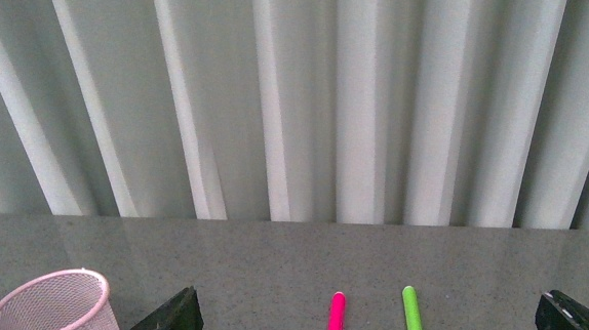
Image vertical correction to aim the fingers at the pink pen seen at (339, 304) = down
forward reach from the jaw tips to the pink pen seen at (339, 304) (inches) = 10.8
